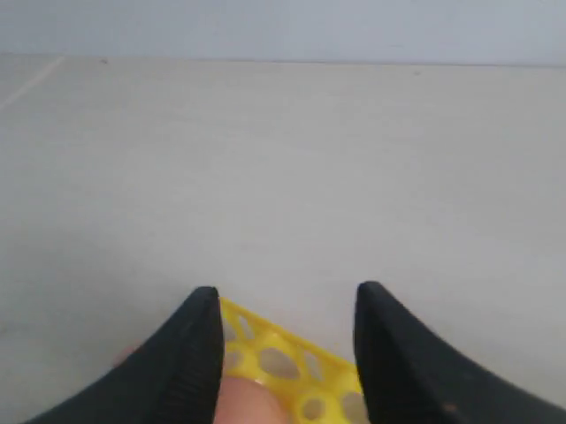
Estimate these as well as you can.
Between the spot at (189, 382) and the tray, which is further from where the shot was taken? Reply in plain English. Answer 'missing' if you can't see it.
Between the tray and the spot at (189, 382), the object deeper in the scene is the tray.
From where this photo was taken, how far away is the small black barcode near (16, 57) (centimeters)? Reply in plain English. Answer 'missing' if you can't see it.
missing
I need the depth offset of the blurred egg near (252, 401) relative to the spot at (368, 363), please. Give it in centimeters. Reply in plain English. Answer 'missing' if you can't see it.
Relative to the camera, the blurred egg near (252, 401) is deeper than the spot at (368, 363) by 6 centimeters.
